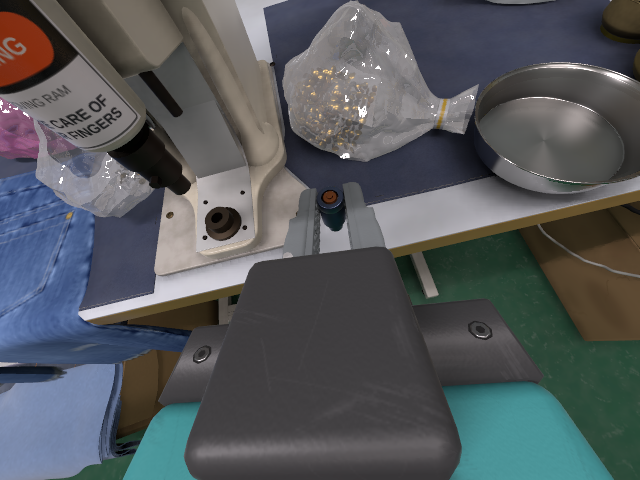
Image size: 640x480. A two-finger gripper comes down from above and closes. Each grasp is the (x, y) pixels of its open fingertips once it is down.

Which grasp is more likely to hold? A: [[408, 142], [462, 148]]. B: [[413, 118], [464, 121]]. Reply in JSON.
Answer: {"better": "B", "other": "misses"}

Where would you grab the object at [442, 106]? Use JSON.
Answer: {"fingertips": [[422, 125], [452, 126]]}

